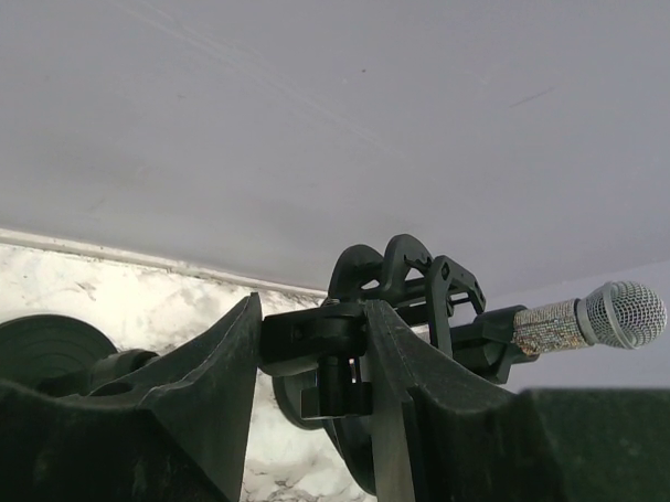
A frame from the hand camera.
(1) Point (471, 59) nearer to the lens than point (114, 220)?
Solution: Yes.
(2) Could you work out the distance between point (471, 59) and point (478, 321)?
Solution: The distance is about 21.0 centimeters.
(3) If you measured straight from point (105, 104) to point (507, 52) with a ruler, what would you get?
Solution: Estimated: 20.0 centimeters.
